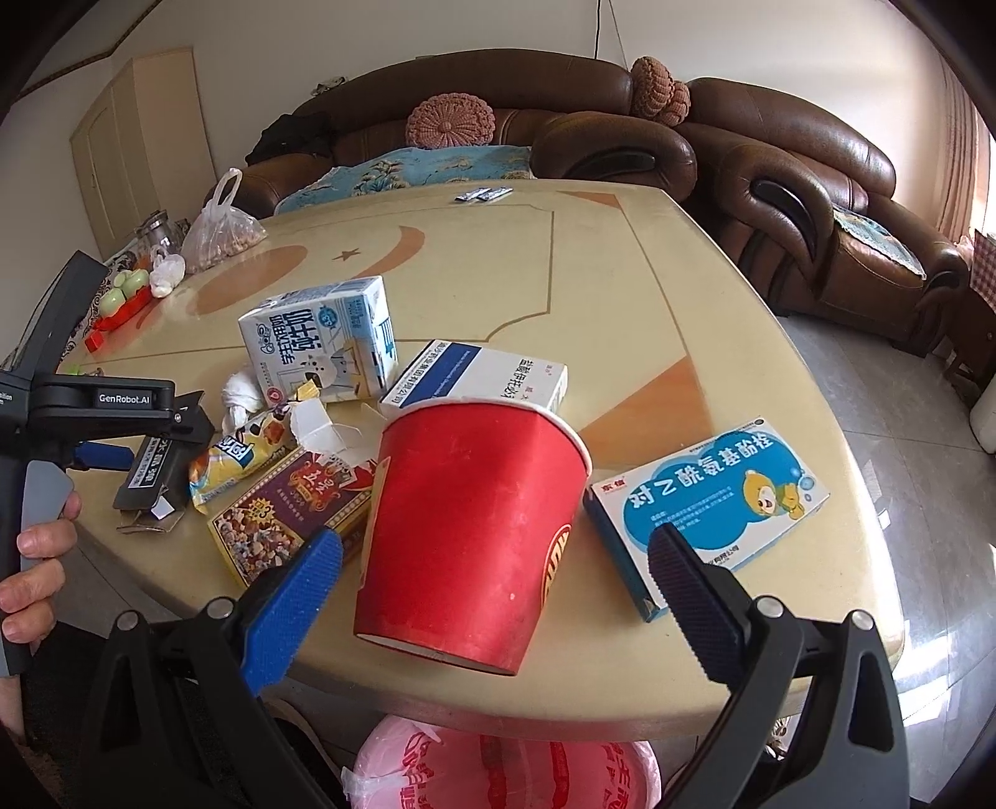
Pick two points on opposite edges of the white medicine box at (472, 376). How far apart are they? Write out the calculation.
True size ≈ 9.1 cm
Opposite edges: (400, 378), (568, 375)
Size in pixels = √((568 - 400)² + (378 - 375)²) = 168 px
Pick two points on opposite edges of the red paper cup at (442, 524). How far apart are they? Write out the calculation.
True size ≈ 6.5 cm
Opposite edges: (371, 508), (563, 552)
Size in pixels = √((563 - 371)² + (552 - 508)²) = 197 px
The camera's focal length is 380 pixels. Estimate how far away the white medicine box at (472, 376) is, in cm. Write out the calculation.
Distance from the camera = focal length × true size / size in pixels = 380 × 9.1 / 168 = 20.6 cm
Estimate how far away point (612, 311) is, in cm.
28.0
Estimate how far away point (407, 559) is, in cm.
10.1
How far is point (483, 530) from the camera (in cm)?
10.7
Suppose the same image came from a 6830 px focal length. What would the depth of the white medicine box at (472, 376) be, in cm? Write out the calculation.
Distance from the camera = focal length × true size / size in pixels = 6830 × 9.1 / 168 = 370.0 cm
